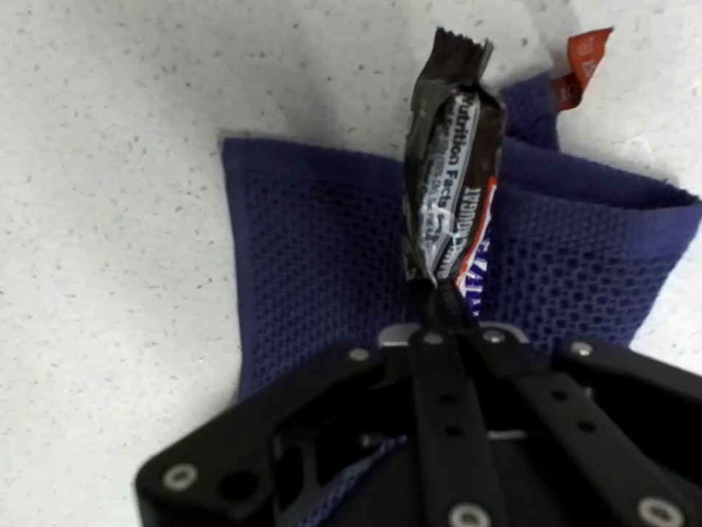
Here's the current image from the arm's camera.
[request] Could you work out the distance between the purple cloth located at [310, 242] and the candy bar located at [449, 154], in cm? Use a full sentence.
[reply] The 3D distance between the purple cloth located at [310, 242] and the candy bar located at [449, 154] comes to 9.3 centimeters.
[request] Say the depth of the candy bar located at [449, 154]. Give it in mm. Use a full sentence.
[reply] The range from the camera to the candy bar located at [449, 154] is 149 millimeters.
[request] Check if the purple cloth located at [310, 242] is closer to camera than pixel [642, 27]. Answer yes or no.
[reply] No.
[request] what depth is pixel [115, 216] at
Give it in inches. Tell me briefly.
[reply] The camera is separated from pixel [115, 216] by 9.3 inches.
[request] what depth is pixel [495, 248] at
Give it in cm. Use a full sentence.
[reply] In this image, the depth of pixel [495, 248] is roughly 18.9 centimeters.
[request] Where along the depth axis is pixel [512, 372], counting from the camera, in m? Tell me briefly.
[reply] The range from the camera to pixel [512, 372] is 0.111 meters.
